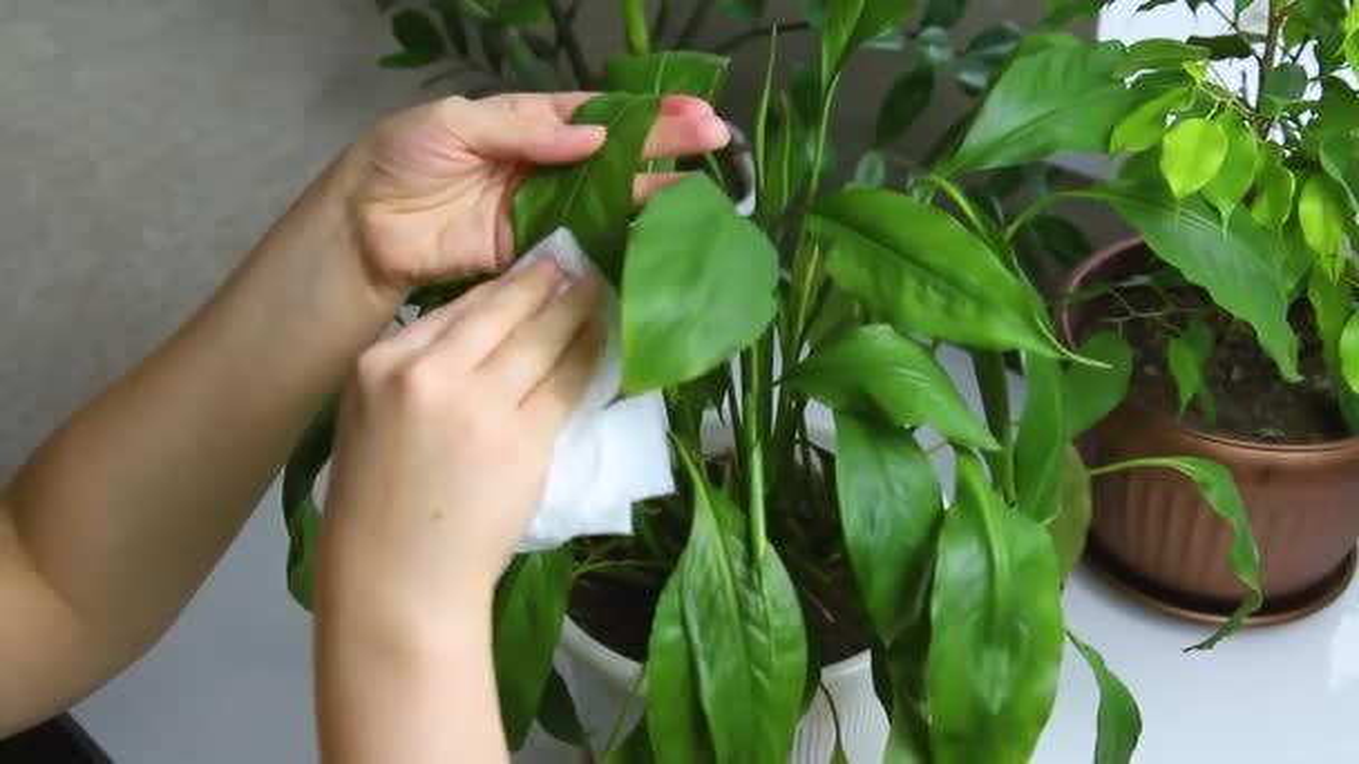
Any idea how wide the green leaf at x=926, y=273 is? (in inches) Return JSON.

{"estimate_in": 2.2}

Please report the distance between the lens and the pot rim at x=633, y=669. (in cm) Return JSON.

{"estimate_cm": 130.1}

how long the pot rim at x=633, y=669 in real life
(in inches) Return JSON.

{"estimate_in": 6.6}

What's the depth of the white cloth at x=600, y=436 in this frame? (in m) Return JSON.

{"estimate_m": 1.165}

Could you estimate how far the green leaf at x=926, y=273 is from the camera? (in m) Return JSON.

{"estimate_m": 1.129}

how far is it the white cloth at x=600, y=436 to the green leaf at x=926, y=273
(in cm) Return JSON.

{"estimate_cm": 17.6}

